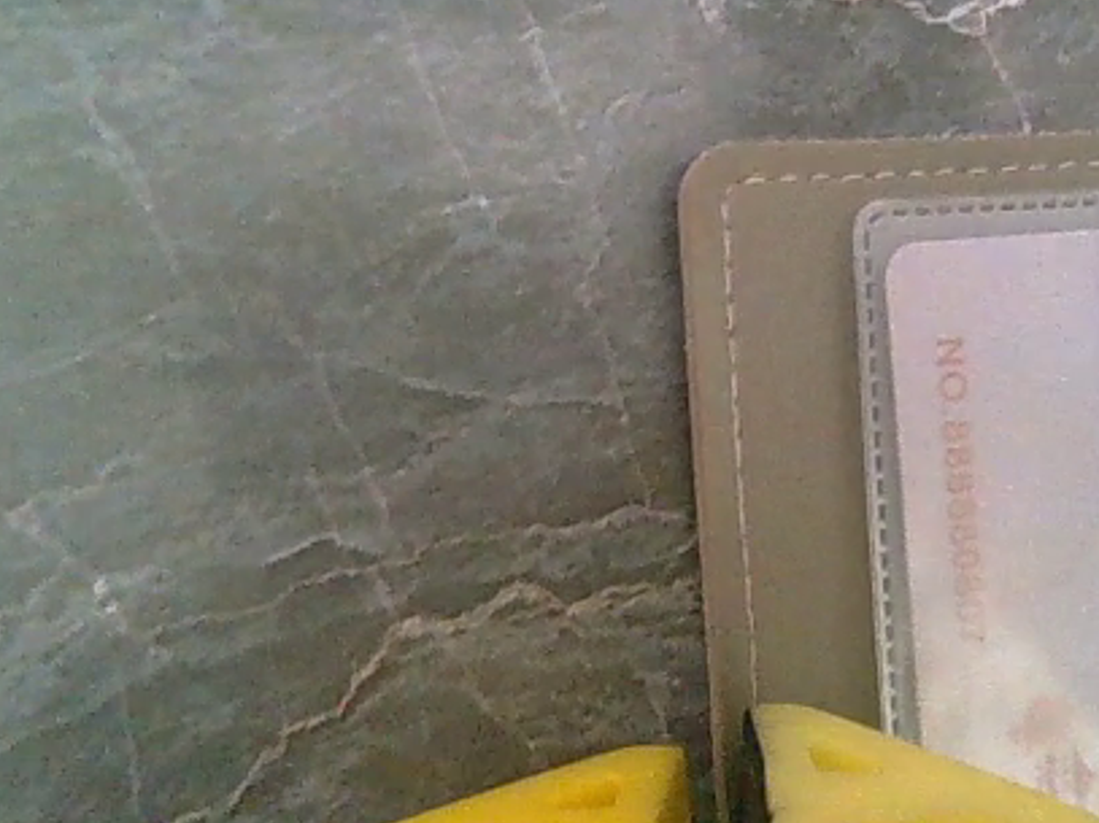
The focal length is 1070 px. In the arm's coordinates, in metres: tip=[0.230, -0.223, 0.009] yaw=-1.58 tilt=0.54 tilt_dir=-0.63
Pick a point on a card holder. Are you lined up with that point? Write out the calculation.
Card holder: at (779, 465)
Where the gripper would land: (706, 747)
Gap right in the image ≈ 0.007 m
Gap up in the image ≈ 0.025 m
Image right, in the arm's axes = (cos(yaw), sin(yaw)) = (cos(-1.58), sin(-1.58)) = (-0.009, -1.000)
Image up, in the arm's axes = (-sin(yaw), cos(yaw)) = (1.000, -0.009)
Move = gap right · image right + gap up · image up = 0.007 · (-0.009, -1.000) + 0.025 · (1.000, -0.009) = (0.025, -0.007) m
Target = tip + move = (0.230, -0.223) + (0.025, -0.007) = (0.255, -0.230) m
Distance to move = √(0.025² + (-0.007)²) = 0.026 m
Lined up (within 0.02 m)? 0.026 ≥ 0.02, so no
